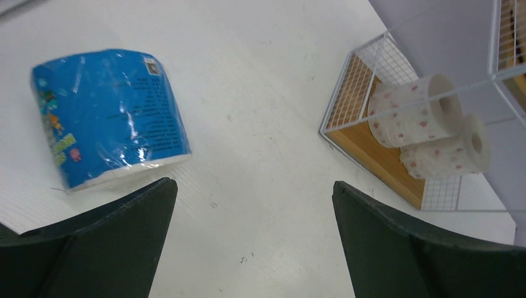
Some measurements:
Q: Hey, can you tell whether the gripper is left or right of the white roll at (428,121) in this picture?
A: left
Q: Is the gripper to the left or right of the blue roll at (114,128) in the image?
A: right
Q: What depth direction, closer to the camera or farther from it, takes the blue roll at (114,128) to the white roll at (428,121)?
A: farther
